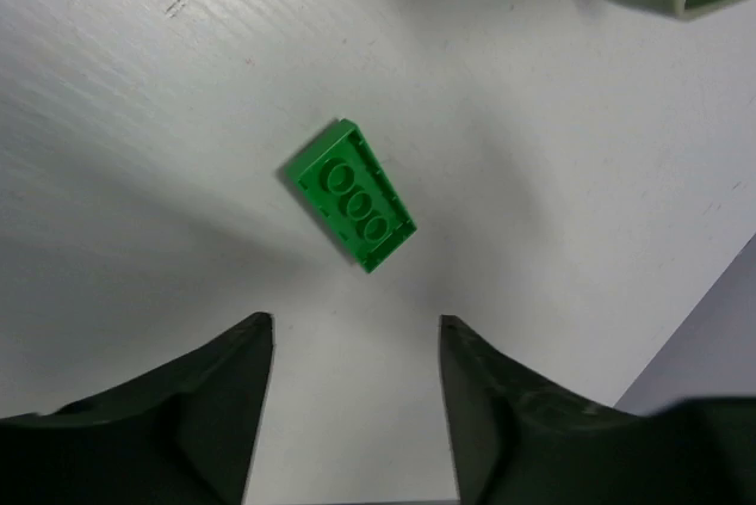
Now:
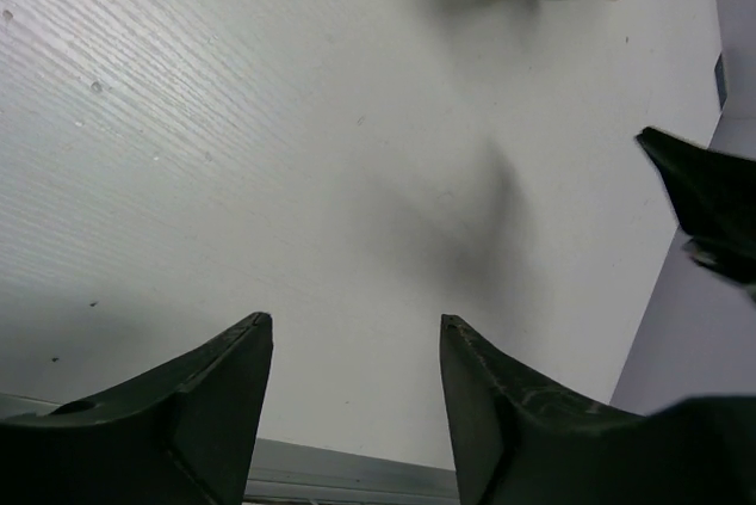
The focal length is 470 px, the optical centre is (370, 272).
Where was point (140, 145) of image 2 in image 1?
out of view
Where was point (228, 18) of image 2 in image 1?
out of view
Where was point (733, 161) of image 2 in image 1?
out of view
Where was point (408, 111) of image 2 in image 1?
out of view
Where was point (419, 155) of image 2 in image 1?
[327, 91]
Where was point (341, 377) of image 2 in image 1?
hidden
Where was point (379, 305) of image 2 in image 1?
hidden
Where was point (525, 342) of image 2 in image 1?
hidden
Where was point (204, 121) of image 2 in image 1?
out of view
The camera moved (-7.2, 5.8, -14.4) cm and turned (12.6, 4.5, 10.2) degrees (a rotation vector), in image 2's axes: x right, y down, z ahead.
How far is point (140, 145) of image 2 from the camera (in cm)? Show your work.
In image 1: out of view, so can't triangulate
Depth ≈ 20.8 cm
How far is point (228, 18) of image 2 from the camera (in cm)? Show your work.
In image 1: out of view, so can't triangulate
Depth ≈ 22.0 cm
